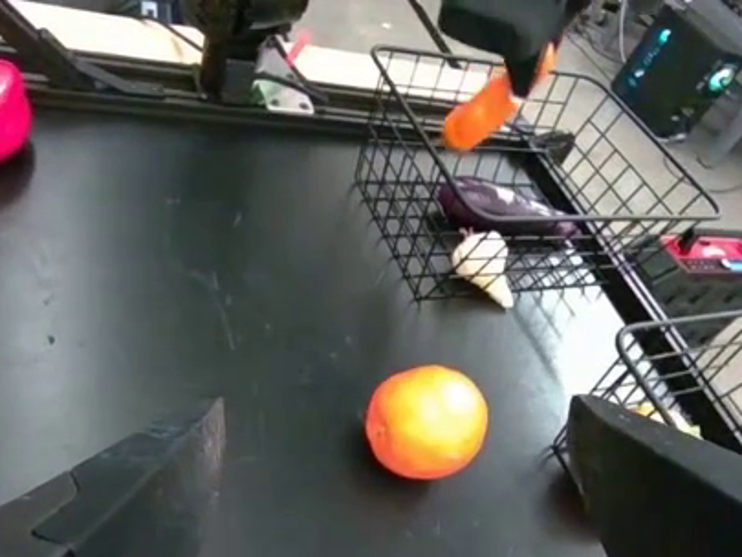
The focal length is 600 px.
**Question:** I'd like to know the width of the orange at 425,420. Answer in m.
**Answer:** roughly 0.081 meters

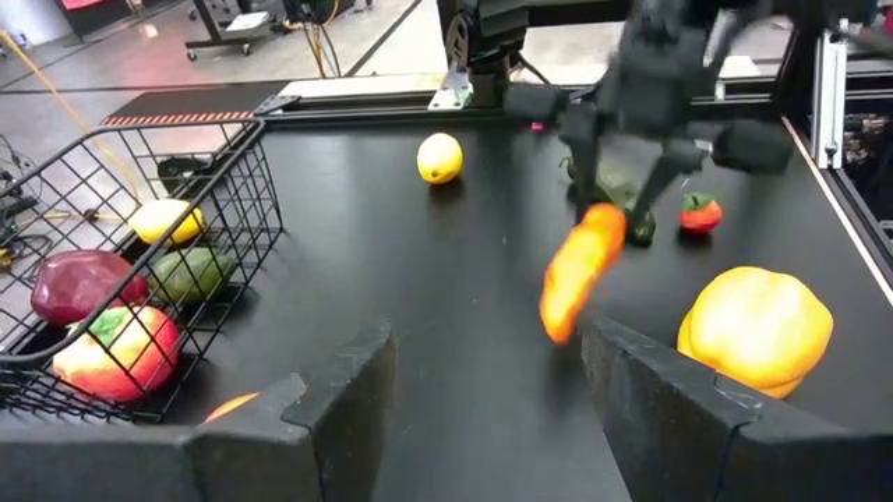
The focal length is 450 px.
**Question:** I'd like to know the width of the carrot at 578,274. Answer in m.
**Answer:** roughly 0.031 meters

